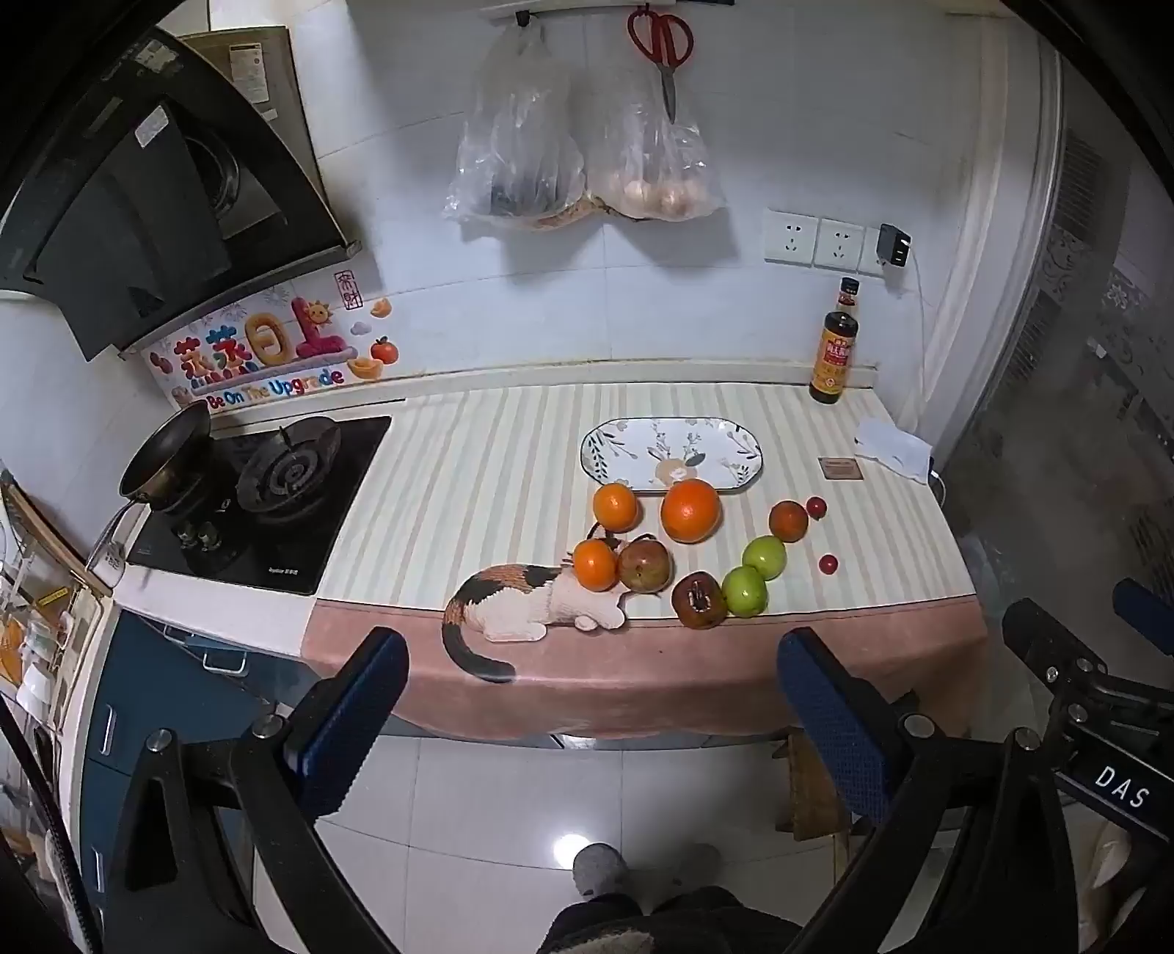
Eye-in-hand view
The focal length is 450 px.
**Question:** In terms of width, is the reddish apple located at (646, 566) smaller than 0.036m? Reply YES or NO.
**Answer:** NO.

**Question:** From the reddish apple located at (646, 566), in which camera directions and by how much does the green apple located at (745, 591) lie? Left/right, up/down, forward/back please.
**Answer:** Right by 0.114m, down by 0.029m, back by 0.028m.

